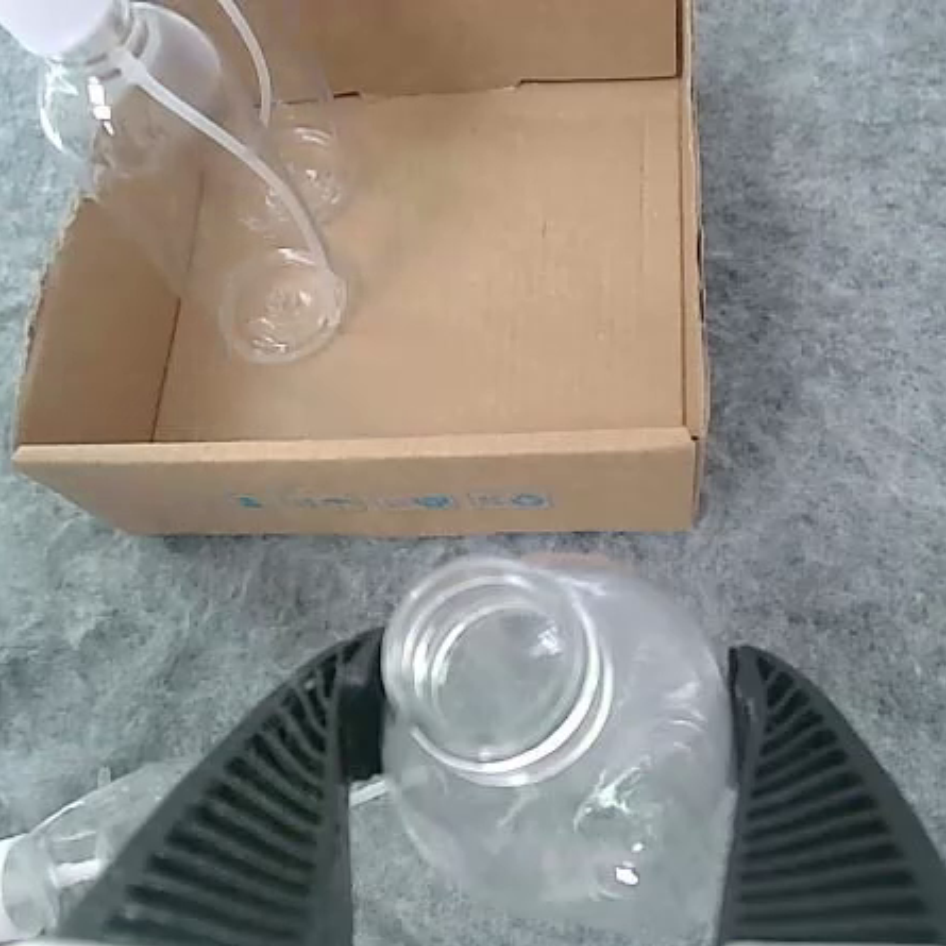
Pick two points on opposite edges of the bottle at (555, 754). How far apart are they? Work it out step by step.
Physical size ~ 4.7 cm
Endpoints: (549, 916), (563, 562)
Size in pixels = sqrt((563 - 549)**2 + (916 - 562)**2) = 354 px
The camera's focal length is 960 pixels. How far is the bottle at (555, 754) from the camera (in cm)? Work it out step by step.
Depth = focal length * physical size / size in pixels = 960 * 4.7 / 354 = 12.7 cm
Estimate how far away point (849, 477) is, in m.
0.316
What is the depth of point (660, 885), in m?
0.124
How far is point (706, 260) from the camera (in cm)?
35.4
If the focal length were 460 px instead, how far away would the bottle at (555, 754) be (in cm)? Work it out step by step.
Depth = focal length * physical size / size in pixels = 460 * 4.7 / 354 = 6.1 cm
